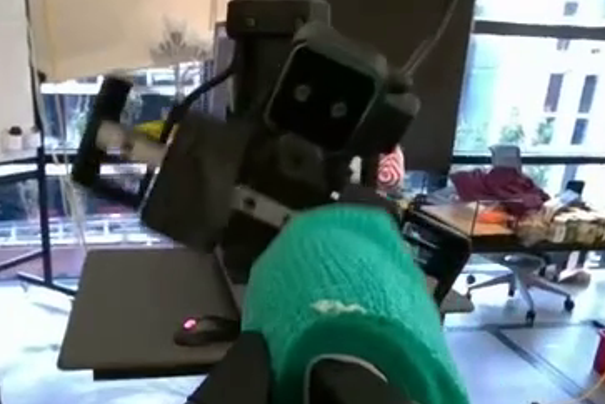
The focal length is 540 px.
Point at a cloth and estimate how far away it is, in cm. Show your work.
Position in the image: (502, 186)
Endpoints: (451, 173), (545, 201)
Span in pixels = √((545 − 451)² + (201 − 173)²) = 98 px
Actual span ≈ 39.8 cm
Distance from the camera = focal length × actual span ÷ span in pixels = 540 × 39.8 ÷ 98 = 219.3 cm
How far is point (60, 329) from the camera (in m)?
2.92
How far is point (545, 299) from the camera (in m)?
3.44
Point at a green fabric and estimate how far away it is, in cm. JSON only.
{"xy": [339, 301], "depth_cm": 9.3}
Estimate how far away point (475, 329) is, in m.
3.07
